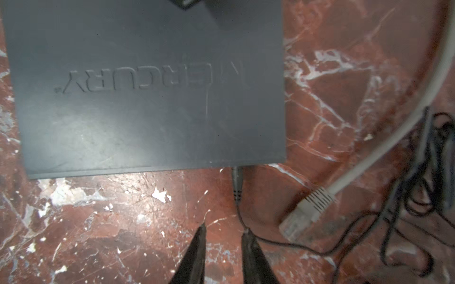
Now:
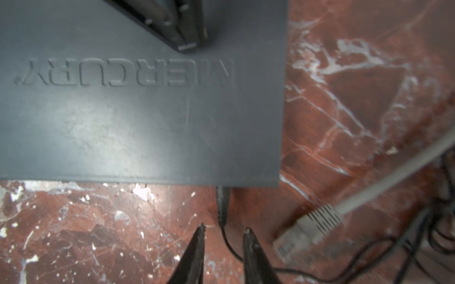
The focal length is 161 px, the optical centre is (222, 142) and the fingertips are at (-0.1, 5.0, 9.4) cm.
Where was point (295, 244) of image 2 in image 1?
[297, 224]
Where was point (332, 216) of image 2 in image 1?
[325, 197]
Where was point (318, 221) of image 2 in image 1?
[314, 202]
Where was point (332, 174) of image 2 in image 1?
[322, 162]
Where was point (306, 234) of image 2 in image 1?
[306, 214]
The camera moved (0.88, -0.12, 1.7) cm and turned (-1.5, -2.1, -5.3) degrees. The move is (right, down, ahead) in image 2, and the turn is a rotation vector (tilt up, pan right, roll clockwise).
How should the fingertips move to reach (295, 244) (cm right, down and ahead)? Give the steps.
Match in image 1: (297, 224)
Lens distortion: small
Without the rotation = (297, 224) rotated by (1.5, 2.1, 5.3) degrees = (295, 227)
Parallax in y = 227 - 244 = -17 px
Pixels from centre = 227 - 142 = 85 px
Depth = (focal length · move down - pixels from centre · move ahead) / parallax = (161 · (-0.12) - 85 · 1.7) / (-17) = (-19.32 - 144.5) / (-17) = -163.82 / (-17) = 9.6 cm
Right of the camera ≈ 4.4 cm
Down from the camera ≈ 5.7 cm
From the fingertips = (right, down, depth) - fingertips = (4.4, 5.7, 9.6) - (-0.1, 5.0, 9.4) = (4.5, 0.7, 0.2) cm
Would the fingertips close on that exact spot? maybe
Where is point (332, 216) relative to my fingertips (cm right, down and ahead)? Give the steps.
Match in image 1: (325, 197)
Lens distortion: small, but non-square pixels can throw off triangulation
Estimated depth ≈ 9.5 cm
Right of the camera ≈ 6.6 cm
Down from the camera ≈ 4.1 cm
From the fingertips = (right, down, depth) - fingertips = (6.6, 4.1, 9.5) - (-0.1, 5.0, 9.4) = (6.7, -0.9, 0.1) cm
Would the fingertips close on that exact spot? no
